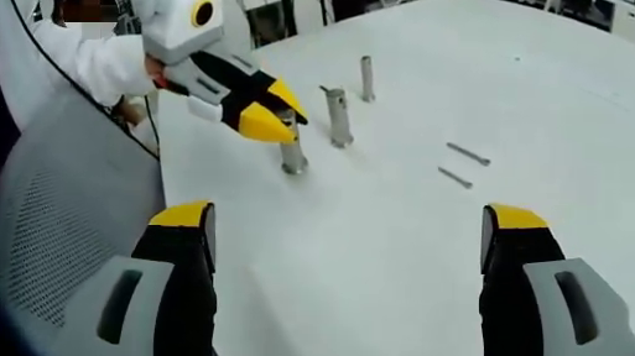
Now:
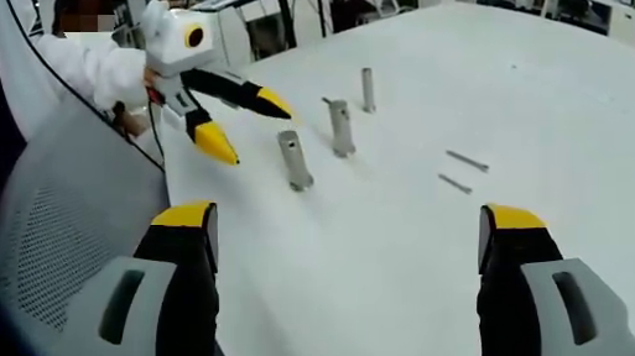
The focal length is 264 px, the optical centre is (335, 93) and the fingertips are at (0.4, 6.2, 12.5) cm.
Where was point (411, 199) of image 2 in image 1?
[410, 192]
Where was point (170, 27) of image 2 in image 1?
[172, 4]
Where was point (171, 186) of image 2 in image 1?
[165, 174]
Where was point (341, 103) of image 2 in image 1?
[338, 91]
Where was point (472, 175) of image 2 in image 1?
[472, 169]
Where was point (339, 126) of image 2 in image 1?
[337, 115]
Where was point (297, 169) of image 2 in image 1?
[295, 159]
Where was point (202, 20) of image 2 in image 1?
out of view
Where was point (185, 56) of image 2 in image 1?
[190, 37]
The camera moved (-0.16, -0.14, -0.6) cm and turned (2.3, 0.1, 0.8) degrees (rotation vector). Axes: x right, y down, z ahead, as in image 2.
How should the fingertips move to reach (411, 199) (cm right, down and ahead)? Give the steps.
Match in image 1: (410, 192)
Lens distortion: small
Corrected for the turn = (410, 192) rotated by (-2.3, -0.1, -0.8) degrees = (412, 203)
Disparity in y = 203 - 199 = 4 px, too small to triangulate
Estimated depth ≈ 22.7 cm
Right of the camera ≈ 7.1 cm
Down from the camera ≈ 10.0 cm
Offset = (right, down, depth) - fingertips = (7.1, 10.0, 22.7) - (0.4, 6.2, 12.5) = (6.7, 3.8, 10.2) cm
Between the fingers? no
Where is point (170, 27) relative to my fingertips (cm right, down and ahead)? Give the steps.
Match in image 1: (172, 4)
Lens distortion: too large to triangulate
Estimated depth ≈ 22.4 cm
Right of the camera ≈ -16.8 cm
Down from the camera ≈ -6.7 cm
Offset = (right, down, depth) - fingertips = (-16.8, -6.7, 22.4) - (0.4, 6.2, 12.5) = (-17.2, -12.9, 9.9) cm
Between the fingers? no
